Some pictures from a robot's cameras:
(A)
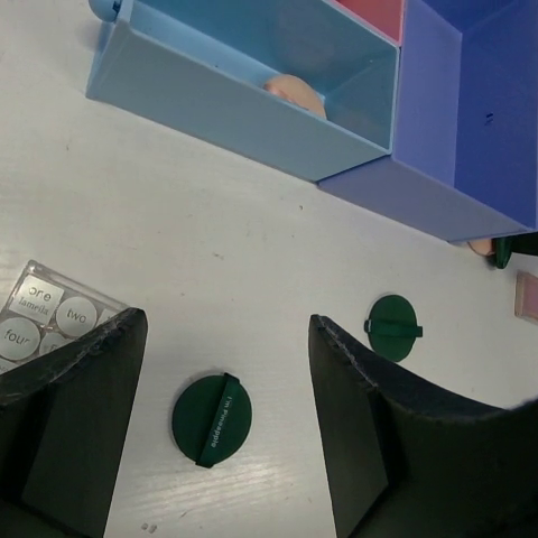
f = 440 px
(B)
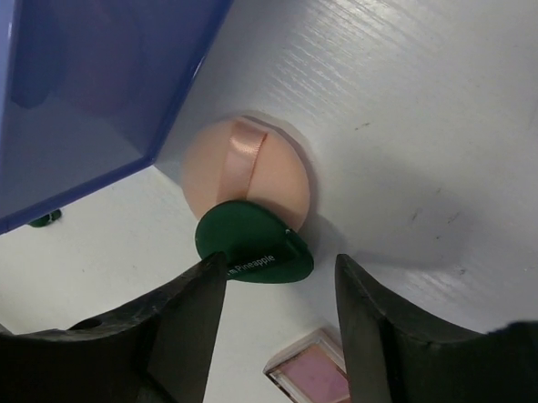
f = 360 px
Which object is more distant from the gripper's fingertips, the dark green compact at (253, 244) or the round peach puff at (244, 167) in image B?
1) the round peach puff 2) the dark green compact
1
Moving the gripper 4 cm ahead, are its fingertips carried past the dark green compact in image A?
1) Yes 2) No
1
